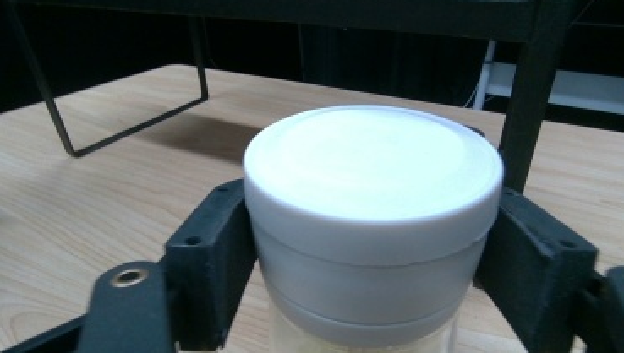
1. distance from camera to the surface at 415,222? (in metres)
0.061 metres
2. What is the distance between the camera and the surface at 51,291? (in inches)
10.1 inches
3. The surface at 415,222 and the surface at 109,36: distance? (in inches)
52.7 inches
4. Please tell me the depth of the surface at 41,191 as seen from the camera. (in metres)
0.355 metres
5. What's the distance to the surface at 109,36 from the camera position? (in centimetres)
115.3 centimetres
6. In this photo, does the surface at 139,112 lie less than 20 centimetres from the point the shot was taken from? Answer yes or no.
no
